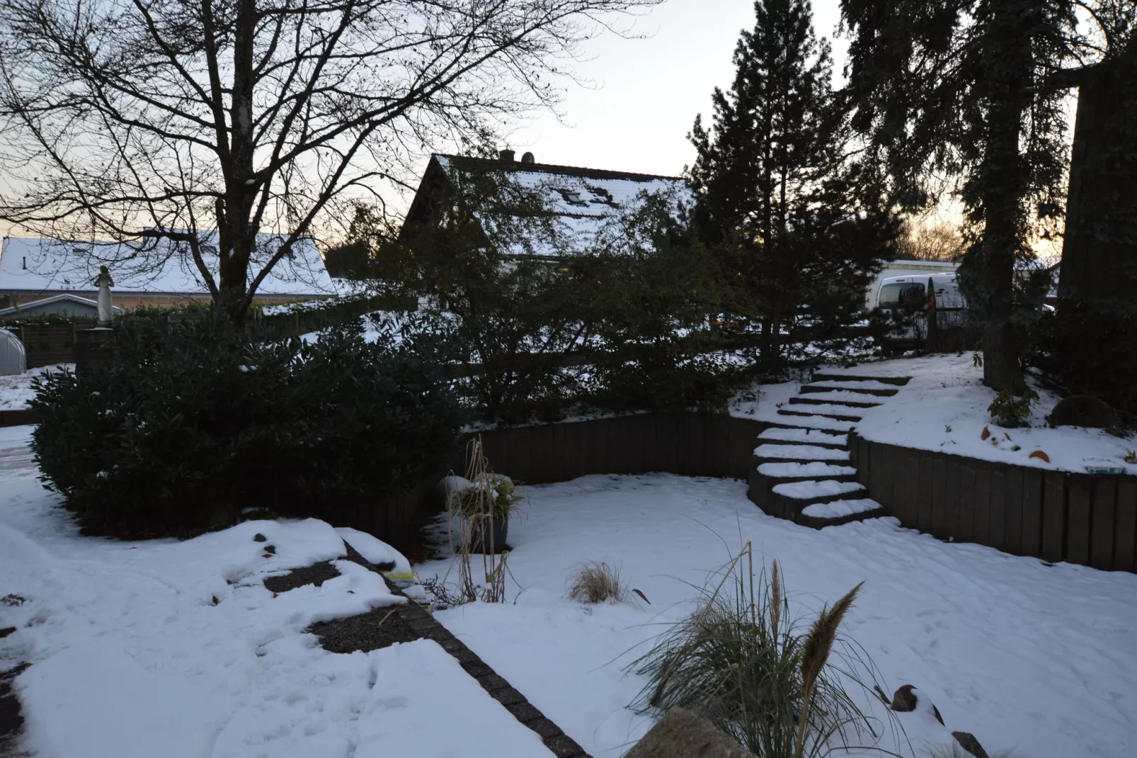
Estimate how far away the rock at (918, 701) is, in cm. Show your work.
Opposite edges: (891, 702), (943, 719)
Real size ≈ 22.5 cm
Apparent size = √((943 - 891)² + (719 - 702)²) = 55 px
Focal length ≈ 740 px
Distance from the camera = focal length × real size / apparent size = 740 × 22.5 / 55 = 302.7 cm
